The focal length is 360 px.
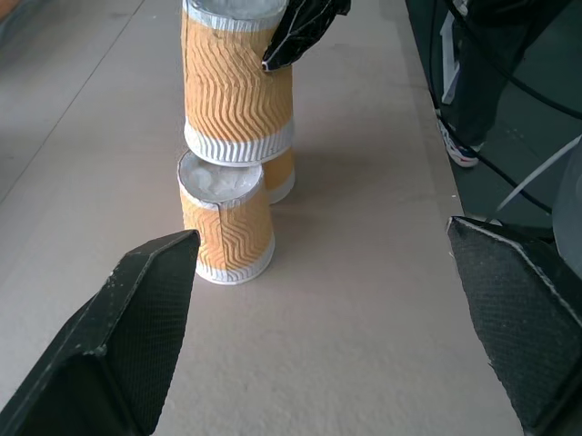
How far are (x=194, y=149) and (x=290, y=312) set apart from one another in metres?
0.129

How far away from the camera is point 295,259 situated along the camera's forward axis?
0.277 m

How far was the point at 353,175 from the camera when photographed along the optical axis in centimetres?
32.9

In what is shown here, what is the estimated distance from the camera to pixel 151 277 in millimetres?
70

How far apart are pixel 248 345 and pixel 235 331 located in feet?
0.042

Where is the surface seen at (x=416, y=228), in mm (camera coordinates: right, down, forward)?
(104, 8, 298)

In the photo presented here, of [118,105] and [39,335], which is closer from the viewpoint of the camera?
[39,335]

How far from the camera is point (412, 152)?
0.351 meters

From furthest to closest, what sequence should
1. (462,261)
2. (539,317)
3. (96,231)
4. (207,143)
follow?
1. (96,231)
2. (207,143)
3. (462,261)
4. (539,317)

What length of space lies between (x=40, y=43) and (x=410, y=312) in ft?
1.675

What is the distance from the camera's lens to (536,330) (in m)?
0.065

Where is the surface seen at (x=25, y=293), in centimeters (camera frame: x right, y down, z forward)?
(-18.9, 5.3, 24.9)

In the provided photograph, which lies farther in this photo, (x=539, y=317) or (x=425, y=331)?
(x=425, y=331)

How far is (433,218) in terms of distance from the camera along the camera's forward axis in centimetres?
30.5

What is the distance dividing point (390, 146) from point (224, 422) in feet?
0.908

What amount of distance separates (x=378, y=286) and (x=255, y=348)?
100 mm

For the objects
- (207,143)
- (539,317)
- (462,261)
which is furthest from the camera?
(207,143)

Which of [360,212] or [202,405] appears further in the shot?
[360,212]

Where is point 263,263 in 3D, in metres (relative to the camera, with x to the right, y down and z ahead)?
(-0.021, 0.033, 0.263)

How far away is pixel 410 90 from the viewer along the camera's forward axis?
1.347 feet

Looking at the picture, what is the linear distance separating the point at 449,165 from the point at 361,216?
0.112m

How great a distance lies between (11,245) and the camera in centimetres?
27.0

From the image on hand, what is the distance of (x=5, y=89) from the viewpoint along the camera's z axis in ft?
1.232
